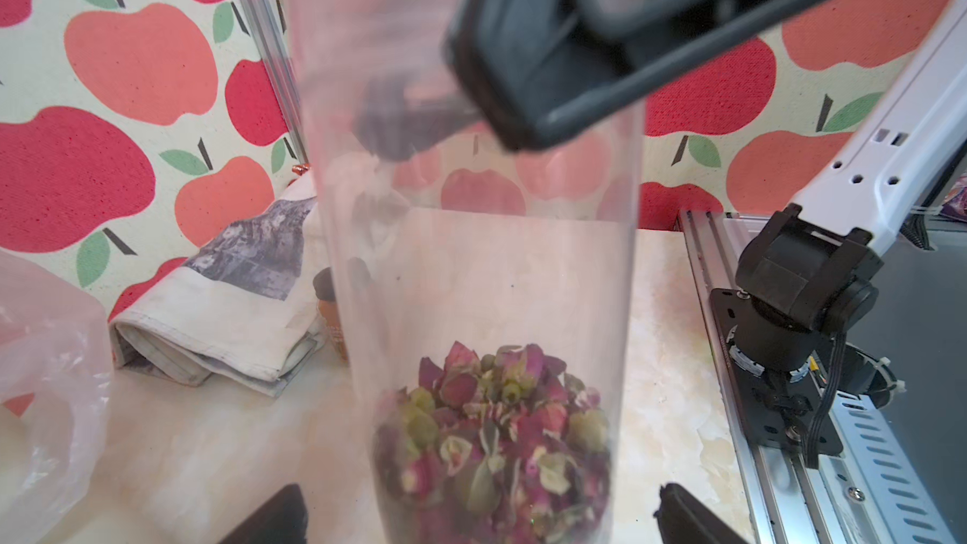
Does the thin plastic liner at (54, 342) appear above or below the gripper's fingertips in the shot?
Above.
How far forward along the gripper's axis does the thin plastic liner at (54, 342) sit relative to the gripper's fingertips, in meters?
0.077m.
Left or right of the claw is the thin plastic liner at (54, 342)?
Left.
